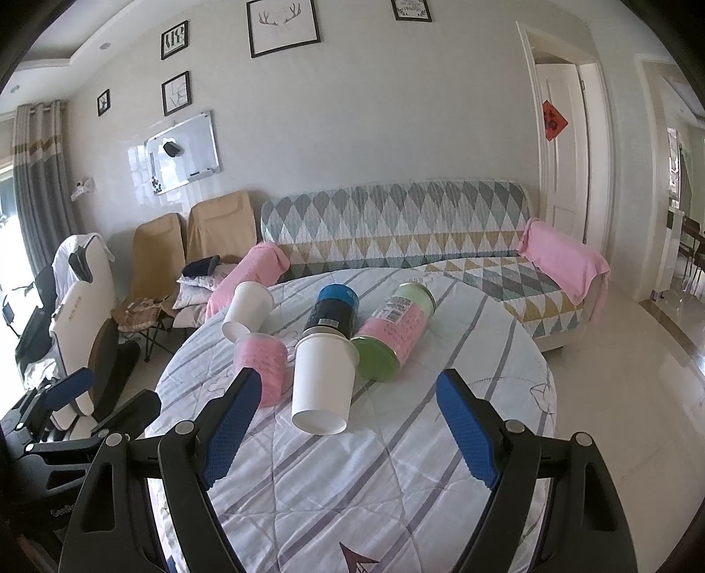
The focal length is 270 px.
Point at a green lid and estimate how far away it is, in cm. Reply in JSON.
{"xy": [378, 359], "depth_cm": 28.2}
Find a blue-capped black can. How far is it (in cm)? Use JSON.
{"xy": [334, 313], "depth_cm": 33.6}
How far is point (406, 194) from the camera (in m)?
1.352
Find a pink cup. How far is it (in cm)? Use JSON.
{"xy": [263, 353], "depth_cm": 28.9}
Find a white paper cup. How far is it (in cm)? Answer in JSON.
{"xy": [326, 359], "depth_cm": 26.1}
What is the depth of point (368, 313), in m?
0.423
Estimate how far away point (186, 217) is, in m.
1.550
